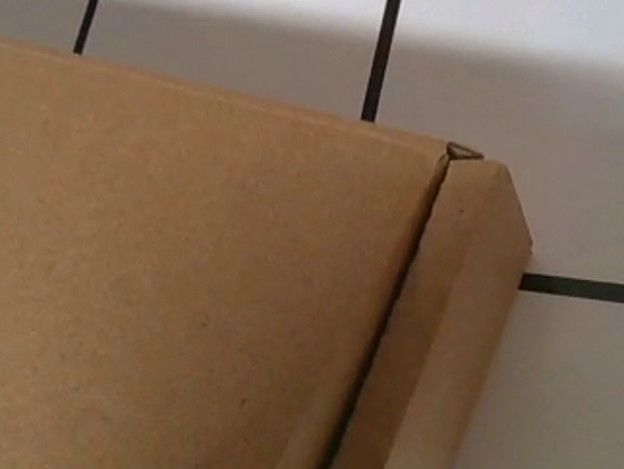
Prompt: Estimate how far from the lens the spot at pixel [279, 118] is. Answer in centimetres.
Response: 12.6cm

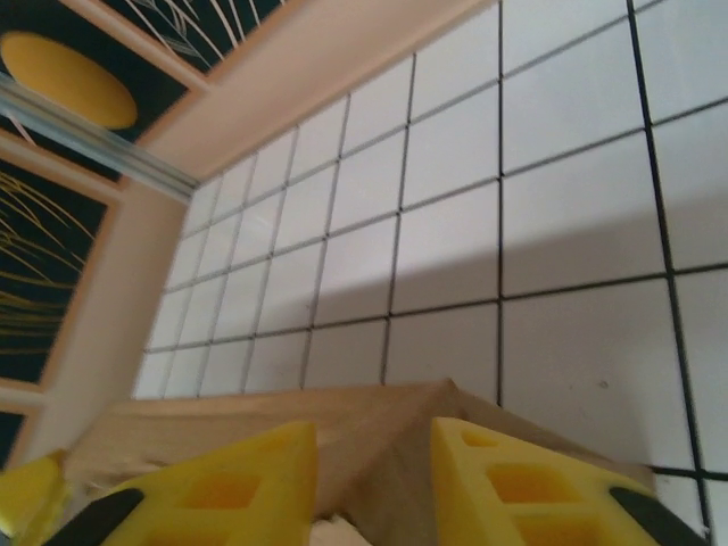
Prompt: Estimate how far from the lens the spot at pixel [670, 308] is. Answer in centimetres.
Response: 23.6cm

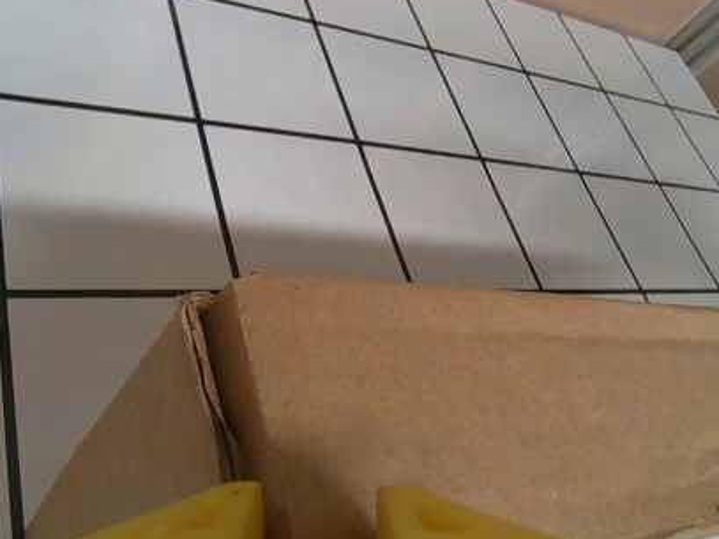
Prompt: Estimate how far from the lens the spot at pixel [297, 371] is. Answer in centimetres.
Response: 10.6cm

